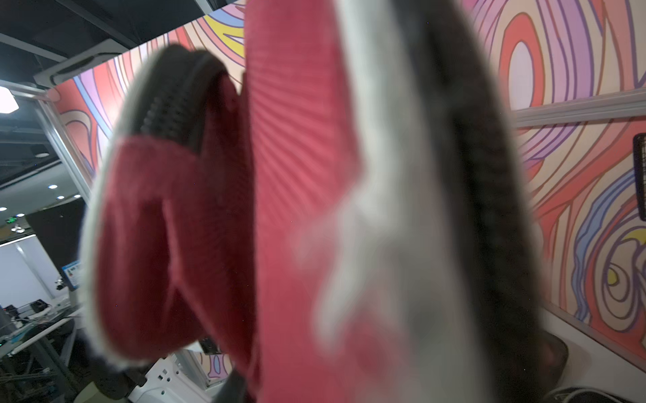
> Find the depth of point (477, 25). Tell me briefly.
Point (477, 25) sits about 20.4 in away.
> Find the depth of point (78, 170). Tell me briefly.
Point (78, 170) sits about 25.8 in away.
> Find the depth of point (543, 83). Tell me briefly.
Point (543, 83) sits about 17.2 in away.
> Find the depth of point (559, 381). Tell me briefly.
Point (559, 381) sits about 16.7 in away.
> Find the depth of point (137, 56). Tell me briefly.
Point (137, 56) sits about 23.2 in away.
